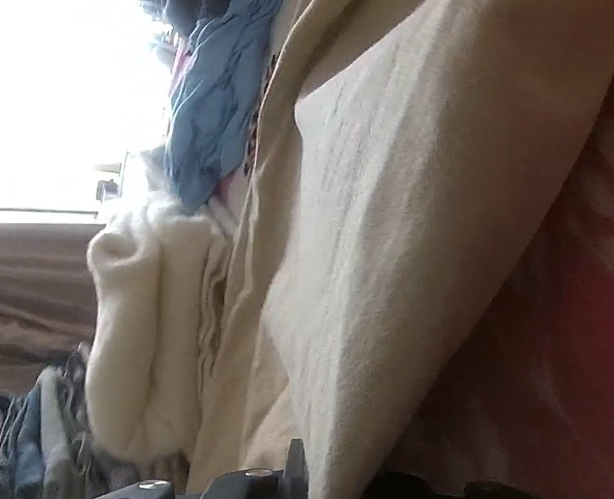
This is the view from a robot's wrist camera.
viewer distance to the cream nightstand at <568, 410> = No cream nightstand visible.
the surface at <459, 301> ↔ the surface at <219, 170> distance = 293 mm.
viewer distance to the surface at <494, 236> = 83 mm.
